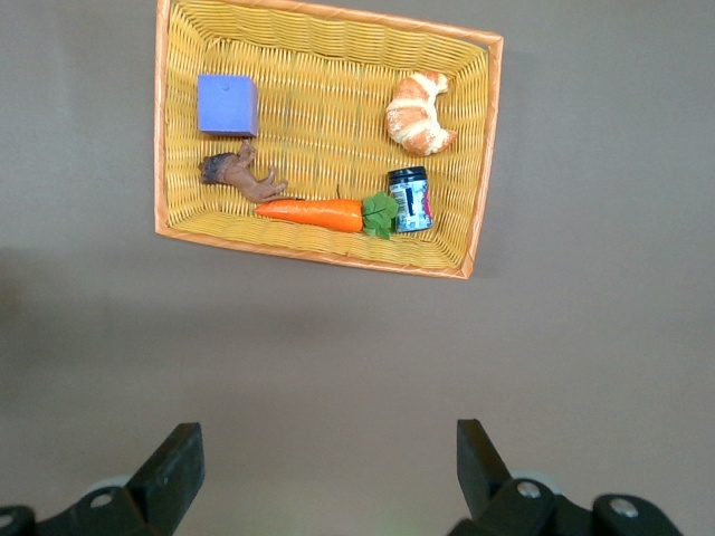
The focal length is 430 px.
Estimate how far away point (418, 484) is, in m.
0.65
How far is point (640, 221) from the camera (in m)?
0.59
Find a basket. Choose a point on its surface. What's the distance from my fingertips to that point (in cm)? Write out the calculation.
Where the fingertips would meet: at (331, 427), depth ≈ 16.4 cm
Basket: at (326, 66), depth ≈ 55.3 cm
Forward = object depth − fingertip depth = 55.3 − 16.4 = 38.9 cm
Right of the fingertips ≈ -3.2 cm
Down from the fingertips ≈ -32.1 cm
Total distance = √(forward² + right² + down²) = √(38.9² + (-3.2)² + (-32.1)²) = 50.5 cm
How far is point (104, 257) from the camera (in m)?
0.59
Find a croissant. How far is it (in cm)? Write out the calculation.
Location: (413, 125)
Edge pixels: (413, 74), (425, 155)
Size in the image = √((425 − 413)² + (155 − 74)²) = 82 px
True size ≈ 9.8 cm
Distance = focal length × true size / size in the image = 430 × 9.8 / 82 = 51.4 cm
